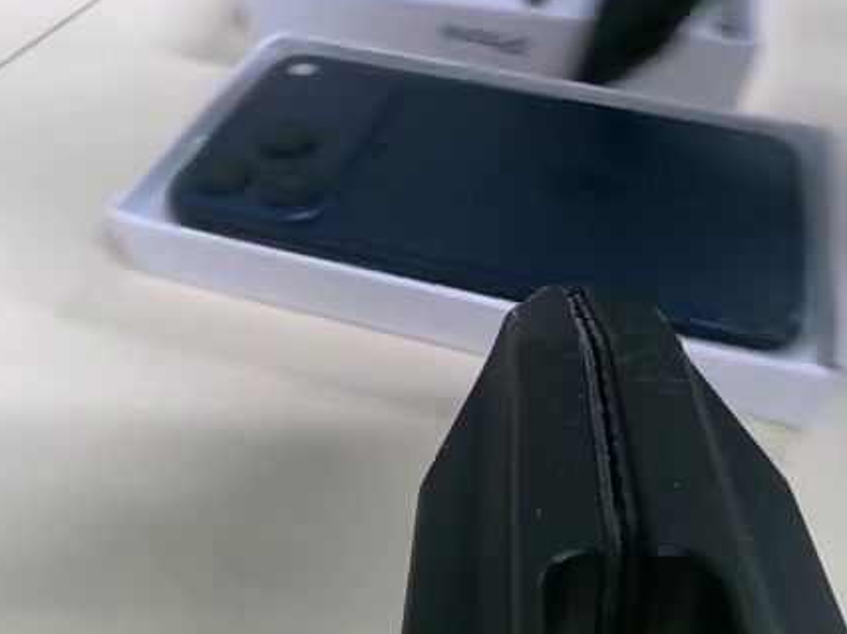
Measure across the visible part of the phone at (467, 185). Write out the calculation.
Real size ≈ 15.3 cm
Edge pixels: (211, 137), (804, 250)
Apparent size = √((804 − 211)² + (250 − 137)²) = 604 px
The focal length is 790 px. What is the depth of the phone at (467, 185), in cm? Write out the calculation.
Distance = focal length × real size / apparent size = 790 × 15.3 / 604 = 20.0 cm
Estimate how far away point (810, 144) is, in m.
0.21
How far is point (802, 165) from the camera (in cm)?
20.9
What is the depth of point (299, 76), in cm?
22.8
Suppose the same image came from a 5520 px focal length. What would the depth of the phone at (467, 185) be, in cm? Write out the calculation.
Distance = focal length × real size / apparent size = 5520 × 15.3 / 604 = 139.8 cm
